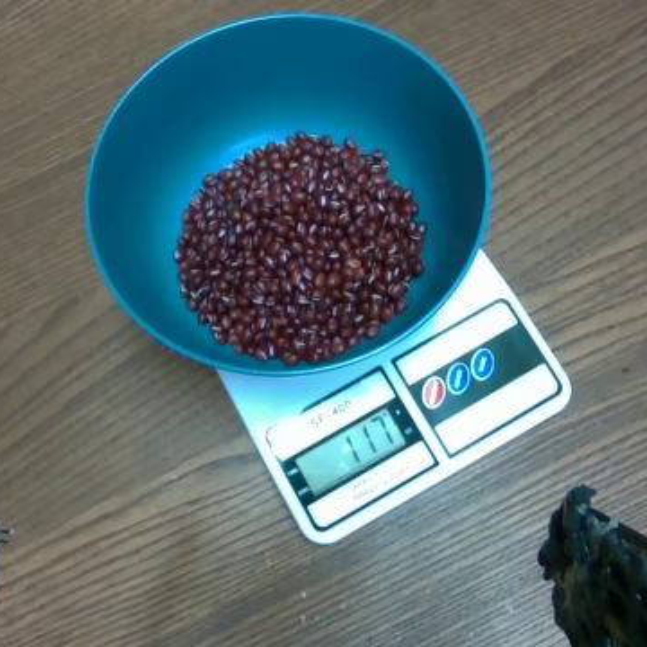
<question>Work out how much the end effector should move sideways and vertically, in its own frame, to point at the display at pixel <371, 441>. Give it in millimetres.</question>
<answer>right 46 and down 106</answer>
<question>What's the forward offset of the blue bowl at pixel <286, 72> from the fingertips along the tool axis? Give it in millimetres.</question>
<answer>242</answer>
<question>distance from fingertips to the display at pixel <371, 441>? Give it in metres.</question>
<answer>0.200</answer>
